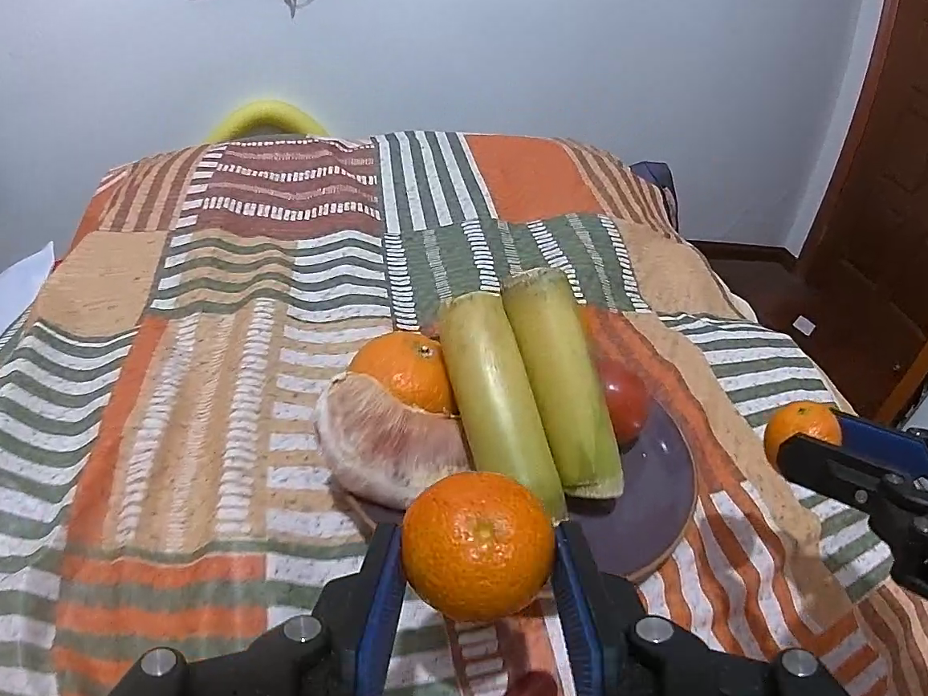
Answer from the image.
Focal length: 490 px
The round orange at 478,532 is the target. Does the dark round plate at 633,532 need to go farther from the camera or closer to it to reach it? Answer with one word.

Closer

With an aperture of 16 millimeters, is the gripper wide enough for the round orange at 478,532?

Nope

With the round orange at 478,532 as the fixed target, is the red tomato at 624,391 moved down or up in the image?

Down

